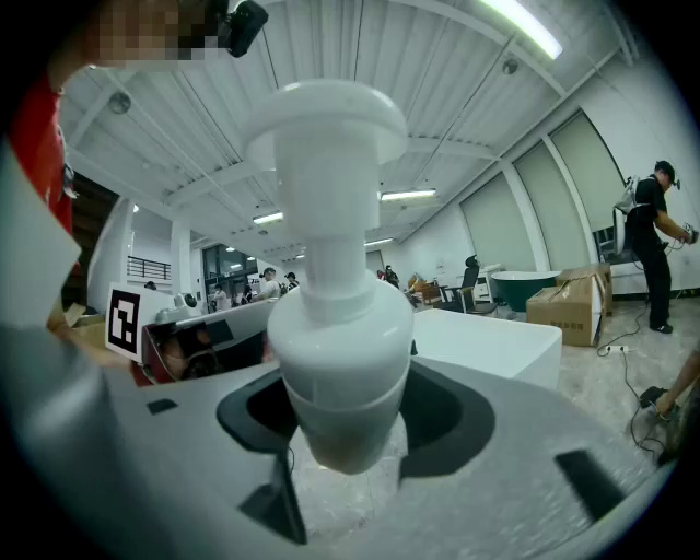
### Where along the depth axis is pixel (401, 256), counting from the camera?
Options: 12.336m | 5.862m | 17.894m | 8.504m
5.862m

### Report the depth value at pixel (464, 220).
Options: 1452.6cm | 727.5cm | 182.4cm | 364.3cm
364.3cm

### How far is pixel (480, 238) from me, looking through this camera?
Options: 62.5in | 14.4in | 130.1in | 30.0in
130.1in

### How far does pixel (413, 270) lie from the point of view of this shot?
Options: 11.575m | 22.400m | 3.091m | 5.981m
5.981m

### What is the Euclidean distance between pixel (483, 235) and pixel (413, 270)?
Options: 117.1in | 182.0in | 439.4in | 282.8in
117.1in

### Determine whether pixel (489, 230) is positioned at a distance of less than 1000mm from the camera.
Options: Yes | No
No

